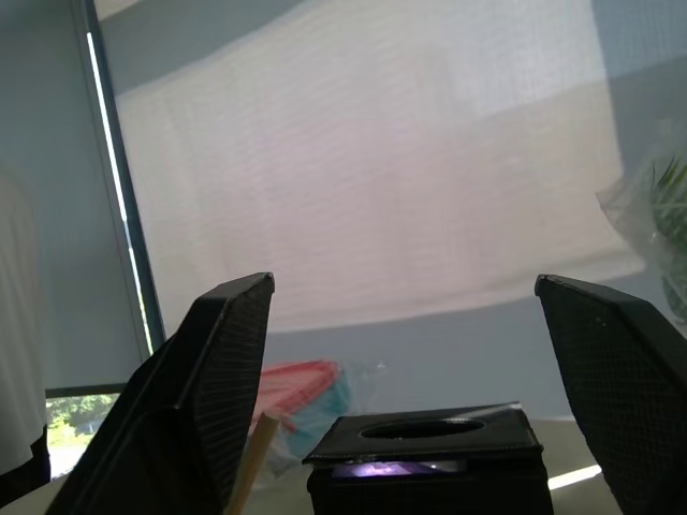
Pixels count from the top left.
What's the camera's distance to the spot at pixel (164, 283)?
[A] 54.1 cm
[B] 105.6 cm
B
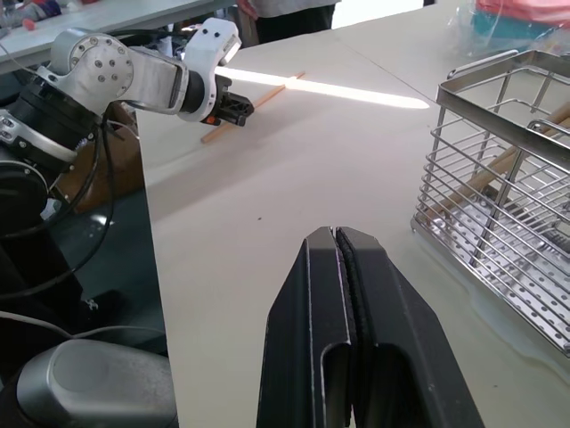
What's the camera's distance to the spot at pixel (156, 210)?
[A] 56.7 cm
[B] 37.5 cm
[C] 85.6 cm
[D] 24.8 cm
B
